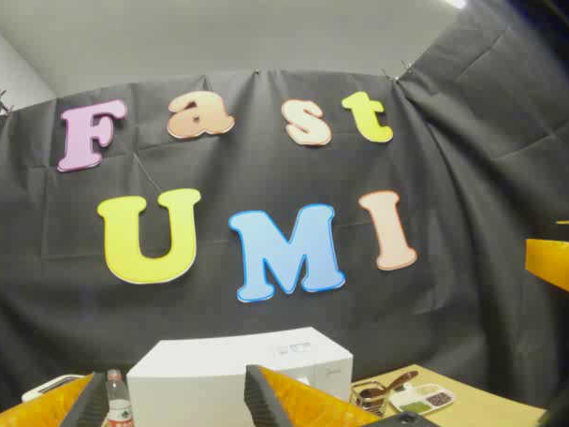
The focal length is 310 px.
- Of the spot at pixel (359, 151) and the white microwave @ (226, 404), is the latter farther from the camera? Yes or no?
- No
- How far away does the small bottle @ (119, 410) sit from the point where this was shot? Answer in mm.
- 478 millimeters from the camera.
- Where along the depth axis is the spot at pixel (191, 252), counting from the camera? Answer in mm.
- It's 907 millimeters away.
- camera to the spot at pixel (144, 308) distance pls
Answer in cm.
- Roughly 80.9 centimeters from the viewpoint.
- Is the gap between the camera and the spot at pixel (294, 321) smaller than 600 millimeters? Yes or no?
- No
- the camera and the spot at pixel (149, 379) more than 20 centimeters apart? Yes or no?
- Yes
